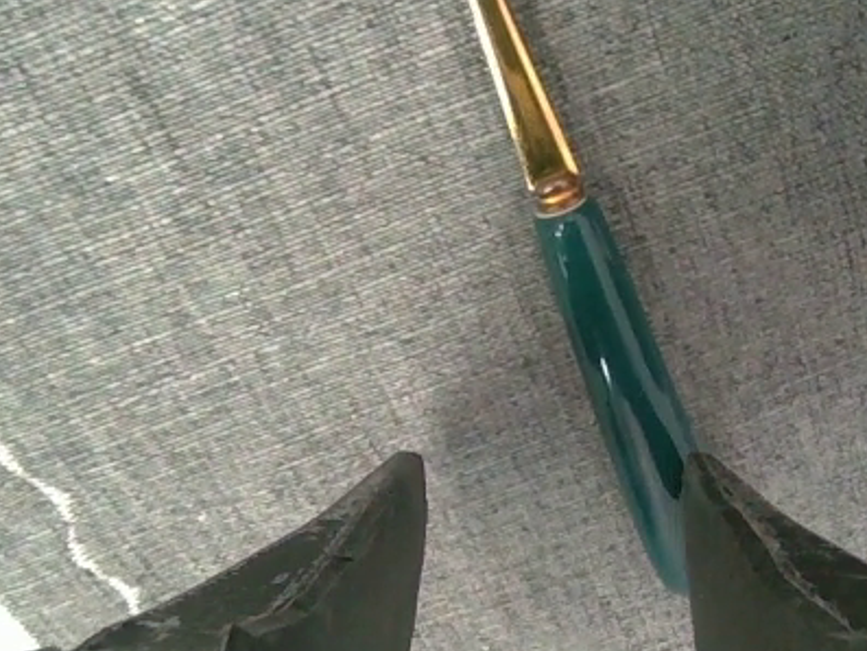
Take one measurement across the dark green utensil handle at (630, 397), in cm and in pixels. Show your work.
True size ≈ 1.5 cm
Opposite edges: (594, 410), (672, 383)
Size in pixels = √((672 - 594)² + (410 - 383)²) = 83 px
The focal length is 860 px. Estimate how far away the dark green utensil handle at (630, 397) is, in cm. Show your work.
Distance from the camera = focal length · true size / size in pixels = 860 · 1.5 / 83 = 15.5 cm
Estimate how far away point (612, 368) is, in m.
0.15
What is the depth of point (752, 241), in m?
0.15
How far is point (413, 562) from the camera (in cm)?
13.3
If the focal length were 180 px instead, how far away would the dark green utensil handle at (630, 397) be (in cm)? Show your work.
Distance from the camera = focal length · true size / size in pixels = 180 · 1.5 / 83 = 3.3 cm
